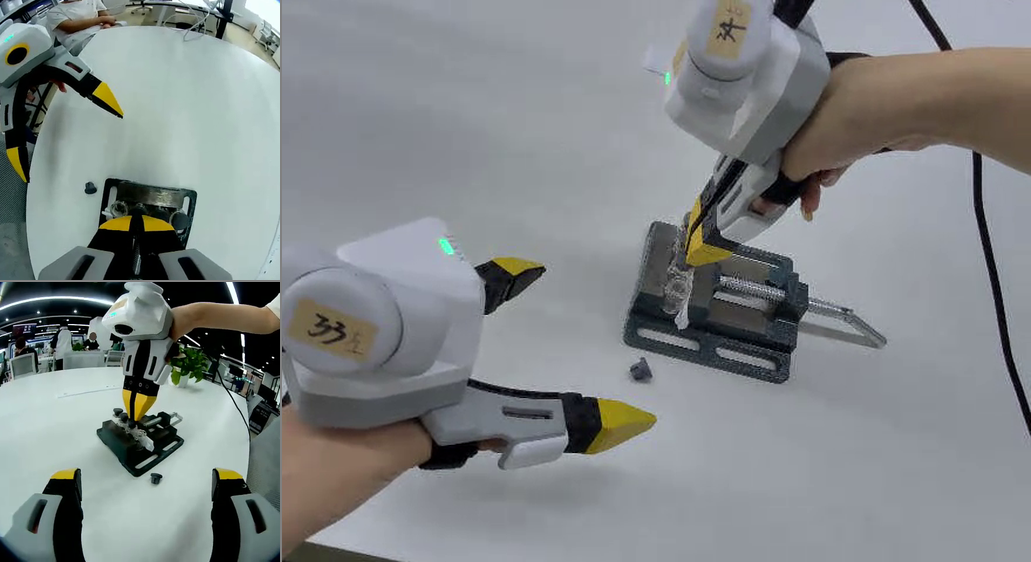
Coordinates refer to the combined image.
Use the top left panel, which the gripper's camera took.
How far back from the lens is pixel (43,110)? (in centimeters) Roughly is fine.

I'd say 114 cm.

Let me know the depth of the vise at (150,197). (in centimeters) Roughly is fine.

14 cm, roughly.

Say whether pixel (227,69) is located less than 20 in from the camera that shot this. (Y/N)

Y.

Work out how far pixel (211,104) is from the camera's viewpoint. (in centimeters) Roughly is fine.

Depth: 23 cm.

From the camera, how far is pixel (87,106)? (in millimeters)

About 243 mm.

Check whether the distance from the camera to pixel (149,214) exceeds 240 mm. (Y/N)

N.

